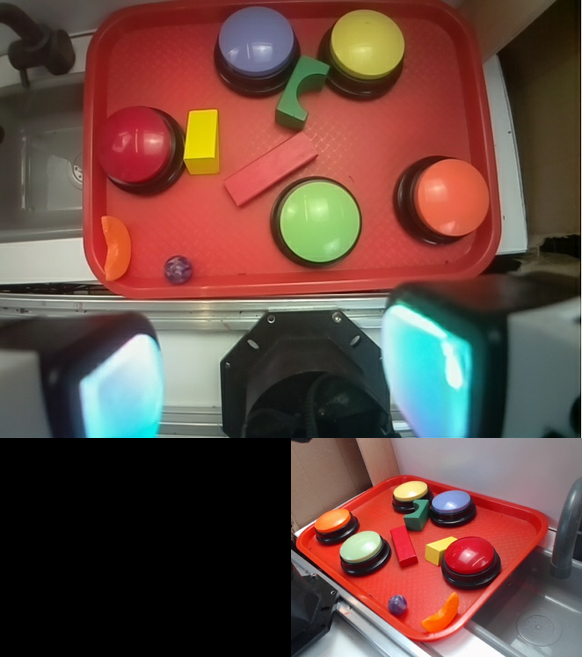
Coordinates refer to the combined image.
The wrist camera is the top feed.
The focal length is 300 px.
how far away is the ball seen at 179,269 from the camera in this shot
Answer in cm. ~27.6 centimetres
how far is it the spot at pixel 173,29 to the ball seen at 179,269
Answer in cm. ~25.8 centimetres
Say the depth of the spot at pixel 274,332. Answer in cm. ~27.2 centimetres
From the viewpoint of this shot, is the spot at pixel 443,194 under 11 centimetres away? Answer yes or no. no
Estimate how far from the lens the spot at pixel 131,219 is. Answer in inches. ~11.8 inches
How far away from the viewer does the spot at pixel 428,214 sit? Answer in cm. ~27.6 centimetres
